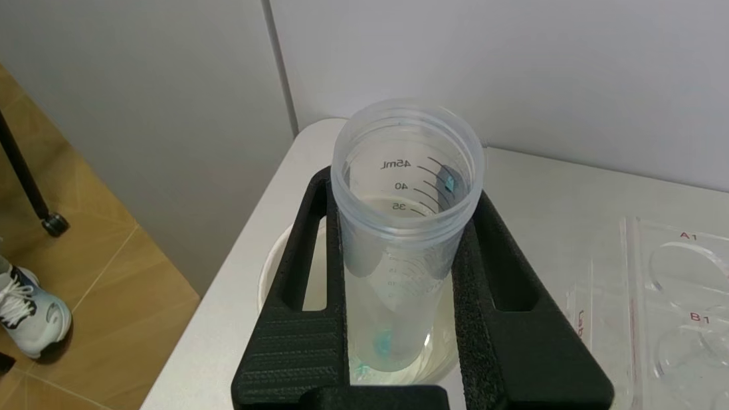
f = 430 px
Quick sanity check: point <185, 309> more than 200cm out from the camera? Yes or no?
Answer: no
